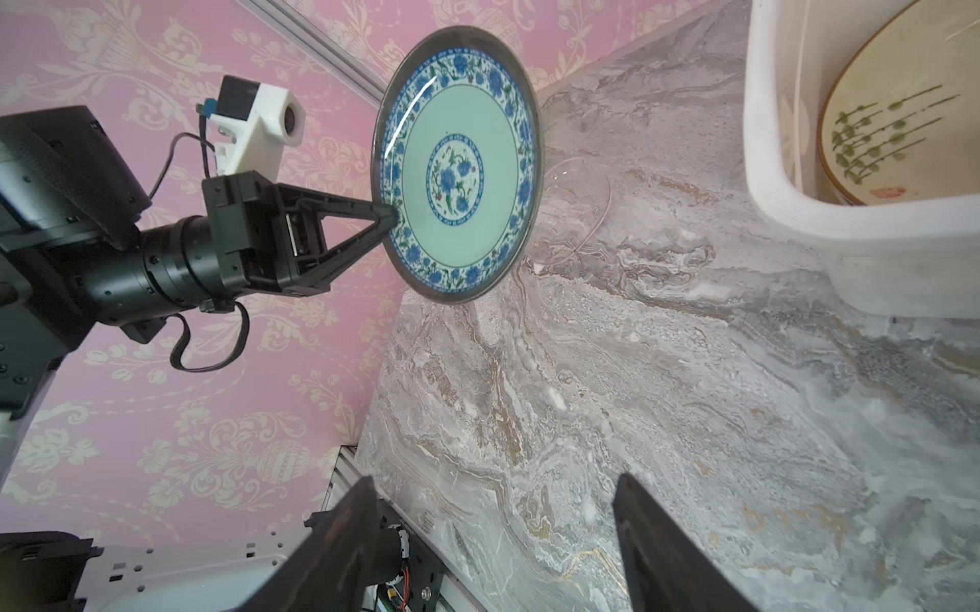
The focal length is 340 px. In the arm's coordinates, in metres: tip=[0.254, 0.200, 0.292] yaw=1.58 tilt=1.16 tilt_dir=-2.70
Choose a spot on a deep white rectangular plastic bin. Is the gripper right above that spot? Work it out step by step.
Deep white rectangular plastic bin: at (896, 251)
Spot straight below the gripper: (738, 499)
Offset right in the image ~ 0.113 m
Offset up in the image ~ 0.074 m
Image right, in the arm's axes = (cos(yaw), sin(yaw)) = (cos(1.58), sin(1.58)) = (-0.009, 1.000)
Image up, in the arm's axes = (-sin(yaw), cos(yaw)) = (-1.000, -0.009)
Move = offset right * image right + offset up * image up = 0.113 * (-0.009, 1.000) + 0.074 * (-1.000, -0.009) = (-0.075, 0.112) m
Target = tip + move = (0.254, 0.200) + (-0.075, 0.112) = (0.179, 0.312) m
Length of the move = sqrt((-0.075)**2 + 0.112**2) = 0.135 m
Lined up (within 0.02 m)? 0.135 >= 0.02, so no
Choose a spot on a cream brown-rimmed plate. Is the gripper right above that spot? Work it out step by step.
Cream brown-rimmed plate: at (900, 120)
Spot straight below the gripper: (738, 499)
Offset right in the image ~ 0.170 m
Offset up in the image ~ 0.201 m
Image right, in the arm's axes = (cos(yaw), sin(yaw)) = (cos(1.58), sin(1.58)) = (-0.009, 1.000)
Image up, in the arm's axes = (-sin(yaw), cos(yaw)) = (-1.000, -0.009)
Move = offset right * image right + offset up * image up = 0.170 * (-0.009, 1.000) + 0.201 * (-1.000, -0.009) = (-0.203, 0.168) m
Target = tip + move = (0.254, 0.200) + (-0.203, 0.168) = (0.051, 0.368) m
Length of the move = sqrt((-0.203)**2 + 0.168**2) = 0.264 m
Lined up (within 0.02 m)? 0.264 >= 0.02, so no
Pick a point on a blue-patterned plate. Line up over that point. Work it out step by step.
Blue-patterned plate: at (457, 136)
Spot straight below the gripper: (738, 499)
Offset right in the image ~ -0.040 m
Offset up in the image ~ 0.190 m
Image right, in the arm's axes = (cos(yaw), sin(yaw)) = (cos(1.58), sin(1.58)) = (-0.009, 1.000)
Image up, in the arm's axes = (-sin(yaw), cos(yaw)) = (-1.000, -0.009)
Move = offset right * image right + offset up * image up = -0.040 * (-0.009, 1.000) + 0.190 * (-1.000, -0.009) = (-0.190, -0.042) m
Target = tip + move = (0.254, 0.200) + (-0.190, -0.042) = (0.064, 0.158) m
Length of the move = sqrt((-0.190)**2 + (-0.042)**2) = 0.195 m
Already lined up (within 0.02 m)? 0.195 >= 0.02, so no
